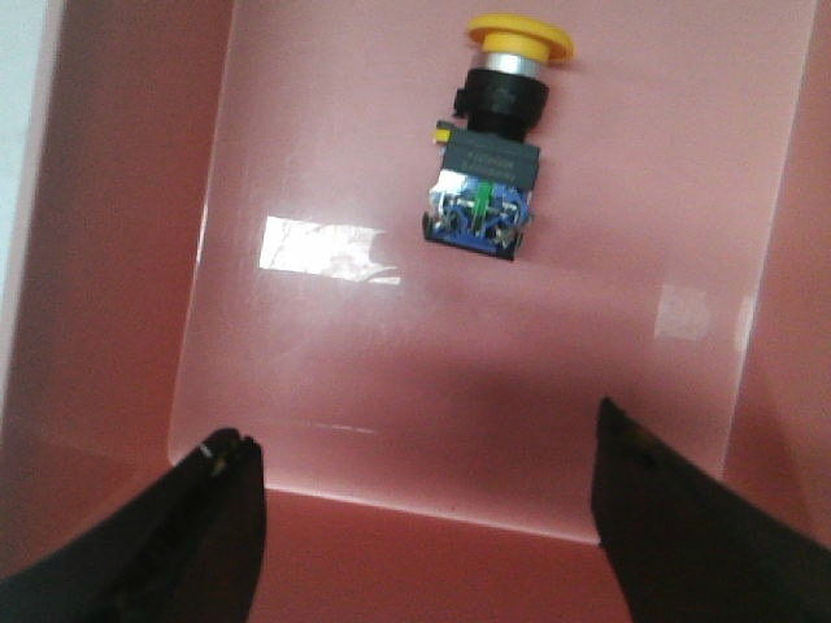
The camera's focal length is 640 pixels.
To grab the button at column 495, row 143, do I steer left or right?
right
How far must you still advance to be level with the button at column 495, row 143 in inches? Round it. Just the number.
5
